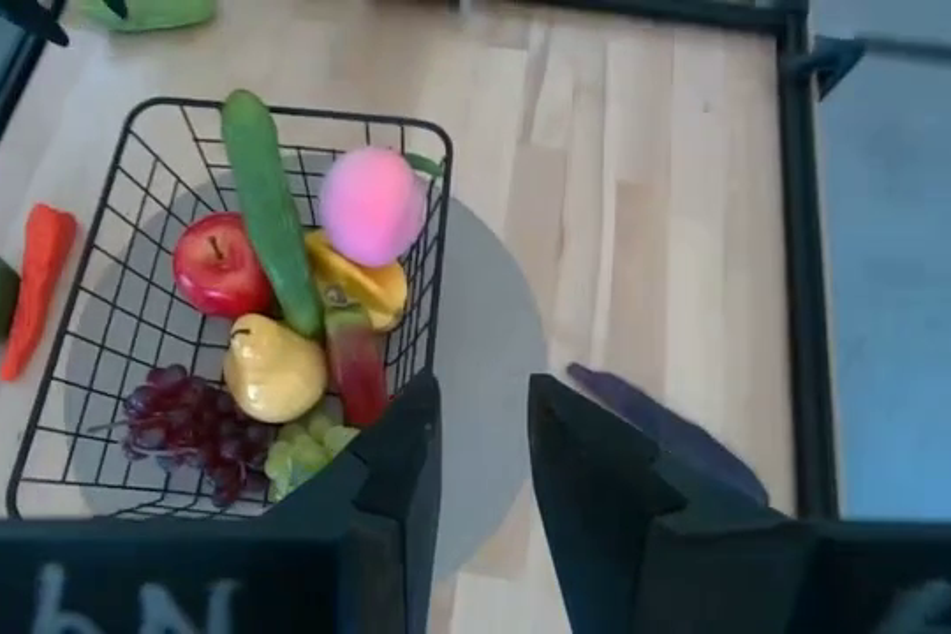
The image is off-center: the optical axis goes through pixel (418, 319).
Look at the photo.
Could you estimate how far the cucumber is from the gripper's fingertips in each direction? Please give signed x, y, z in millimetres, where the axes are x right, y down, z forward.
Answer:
(-107, -94, 265)
